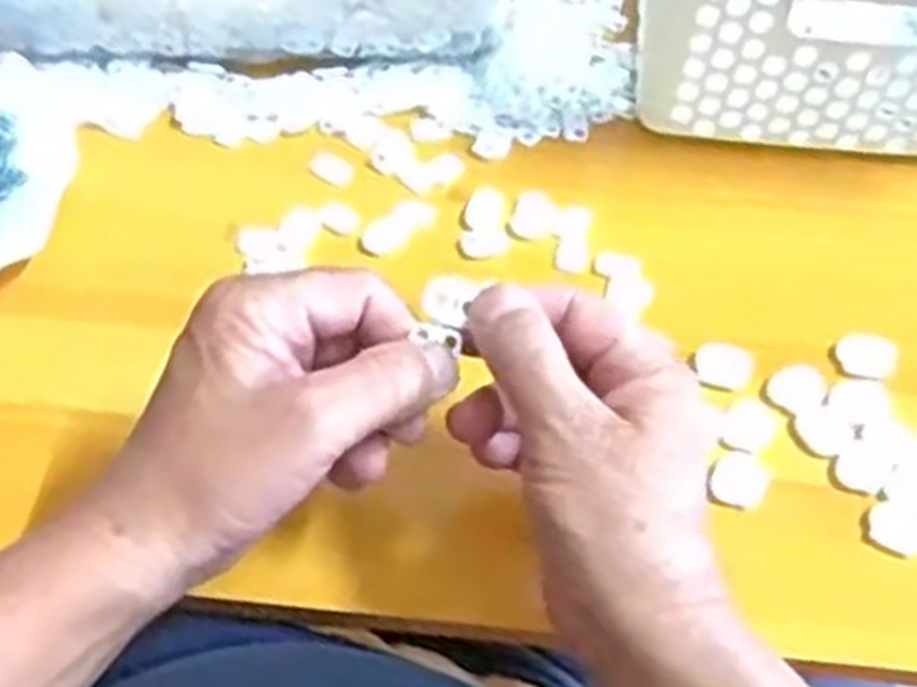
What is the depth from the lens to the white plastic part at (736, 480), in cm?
46.7
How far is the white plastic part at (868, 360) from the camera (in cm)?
49.5
